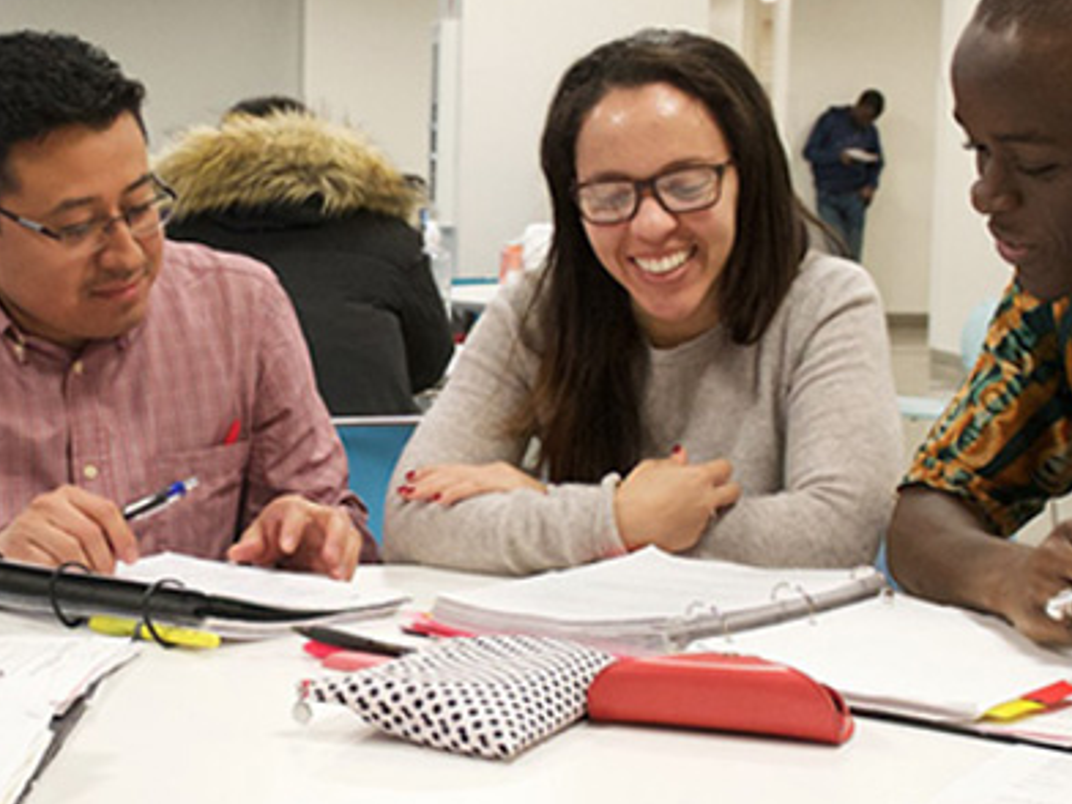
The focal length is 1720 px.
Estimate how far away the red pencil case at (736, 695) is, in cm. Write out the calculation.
Edge pixels: (589, 686), (851, 714)
Actual size: about 18.2 cm
Size in pixels = sqrt((851 - 589)^2 + (714 - 686)^2) = 263 px
Distance = focal length * actual size / size in pixels = 1720 * 18.2 / 263 = 119.0 cm
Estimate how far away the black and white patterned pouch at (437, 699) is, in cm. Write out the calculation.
Edge pixels: (298, 699), (588, 699)
Actual size: about 20.1 cm
Size in pixels = 588 - 298 = 290 px
Distance = focal length * actual size / size in pixels = 1720 * 20.1 / 290 = 119.2 cm
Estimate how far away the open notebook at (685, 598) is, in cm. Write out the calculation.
Edge pixels: (434, 601), (868, 598)
Actual size: about 38.5 cm
Size in pixels = sqrt((868 - 434)^2 + (601 - 598)^2) = 434 px
Distance = focal length * actual size / size in pixels = 1720 * 38.5 / 434 = 152.6 cm
